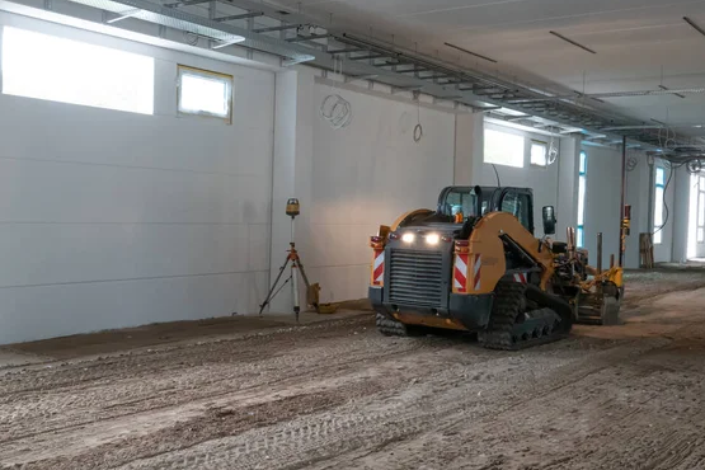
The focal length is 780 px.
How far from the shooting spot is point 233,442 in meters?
5.32

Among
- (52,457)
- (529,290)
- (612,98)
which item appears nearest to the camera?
(52,457)

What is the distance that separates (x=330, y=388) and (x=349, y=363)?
1182 mm

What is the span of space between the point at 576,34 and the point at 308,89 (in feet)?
13.4

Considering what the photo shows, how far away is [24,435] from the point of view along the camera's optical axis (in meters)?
5.43

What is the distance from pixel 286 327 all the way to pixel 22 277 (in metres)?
3.41

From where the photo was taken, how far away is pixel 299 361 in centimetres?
821

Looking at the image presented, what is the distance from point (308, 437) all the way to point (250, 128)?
7.06 m

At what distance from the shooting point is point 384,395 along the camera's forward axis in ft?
22.3

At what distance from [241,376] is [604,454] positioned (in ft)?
11.4

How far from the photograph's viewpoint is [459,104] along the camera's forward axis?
16.0 m

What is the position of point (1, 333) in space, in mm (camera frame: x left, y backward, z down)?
(3852, -8639, 1082)

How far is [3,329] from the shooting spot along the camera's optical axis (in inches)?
341

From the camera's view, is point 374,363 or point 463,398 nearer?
point 463,398

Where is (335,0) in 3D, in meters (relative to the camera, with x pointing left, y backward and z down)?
(0.21, -10.08, -3.01)

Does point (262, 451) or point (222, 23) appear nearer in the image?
point (262, 451)

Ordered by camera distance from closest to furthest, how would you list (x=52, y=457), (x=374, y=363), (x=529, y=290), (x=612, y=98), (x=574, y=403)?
(x=52, y=457)
(x=574, y=403)
(x=374, y=363)
(x=529, y=290)
(x=612, y=98)

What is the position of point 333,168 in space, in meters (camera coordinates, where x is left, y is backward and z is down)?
(0.32, -13.21, -1.12)

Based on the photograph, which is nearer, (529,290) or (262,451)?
(262,451)

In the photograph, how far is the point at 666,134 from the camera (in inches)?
912

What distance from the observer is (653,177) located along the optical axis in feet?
87.0

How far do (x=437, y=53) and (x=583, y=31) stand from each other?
275 centimetres

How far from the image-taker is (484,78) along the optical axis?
13.8m
